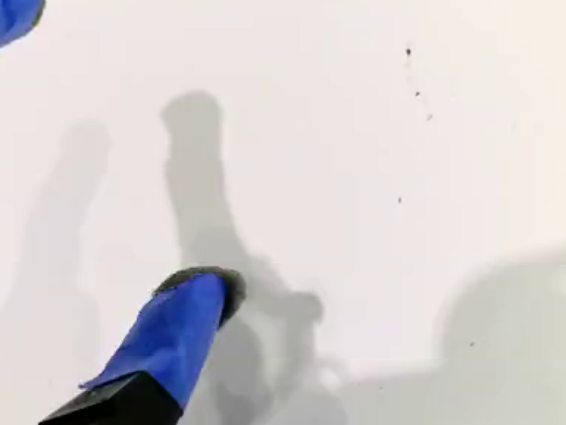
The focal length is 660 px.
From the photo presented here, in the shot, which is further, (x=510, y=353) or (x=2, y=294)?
(x=2, y=294)

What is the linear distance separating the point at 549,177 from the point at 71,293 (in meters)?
0.15

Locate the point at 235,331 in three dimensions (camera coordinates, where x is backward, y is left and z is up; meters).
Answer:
(-0.190, 0.013, -0.034)

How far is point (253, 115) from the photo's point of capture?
18.4 cm

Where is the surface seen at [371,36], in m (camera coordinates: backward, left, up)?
(-0.168, -0.022, 0.044)

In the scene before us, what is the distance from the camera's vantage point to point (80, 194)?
0.684 feet

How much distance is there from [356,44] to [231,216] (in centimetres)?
5.8

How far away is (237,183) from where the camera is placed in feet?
0.61

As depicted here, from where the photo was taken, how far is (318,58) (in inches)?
6.86

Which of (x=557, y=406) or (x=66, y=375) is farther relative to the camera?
(x=66, y=375)

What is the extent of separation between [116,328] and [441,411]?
0.10 metres

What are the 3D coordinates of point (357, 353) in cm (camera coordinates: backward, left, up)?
(-17.5, -2.0, -3.7)

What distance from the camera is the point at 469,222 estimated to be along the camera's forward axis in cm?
16.1

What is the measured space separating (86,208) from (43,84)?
0.137ft

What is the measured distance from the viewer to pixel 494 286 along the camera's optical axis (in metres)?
0.16

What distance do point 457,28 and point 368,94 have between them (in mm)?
26

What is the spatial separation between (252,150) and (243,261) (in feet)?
0.10

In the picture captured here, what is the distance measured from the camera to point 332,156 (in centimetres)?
17.5

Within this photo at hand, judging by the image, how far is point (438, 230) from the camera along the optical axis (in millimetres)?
164

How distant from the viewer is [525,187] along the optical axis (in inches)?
6.10
